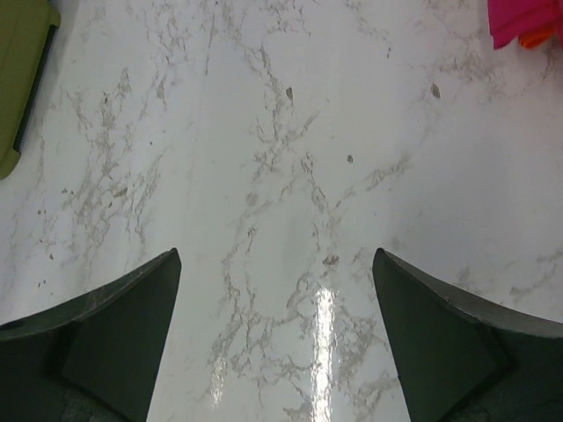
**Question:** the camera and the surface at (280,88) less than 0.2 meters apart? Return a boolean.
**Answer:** false

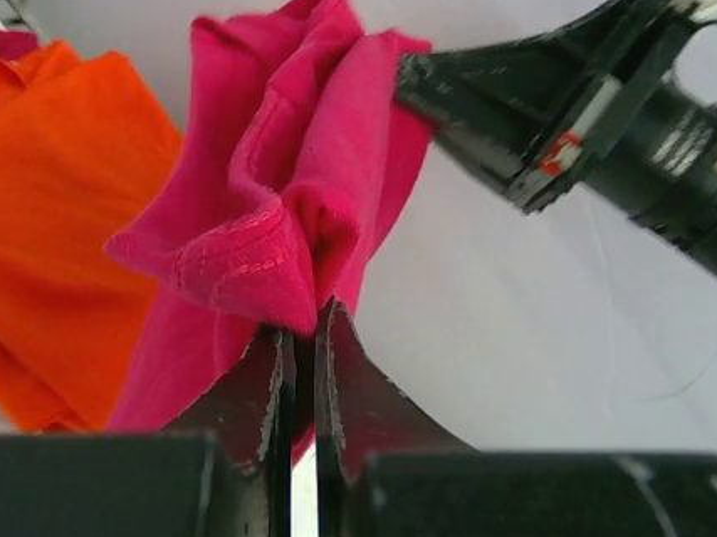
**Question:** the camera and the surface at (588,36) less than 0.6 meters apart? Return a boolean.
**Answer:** true

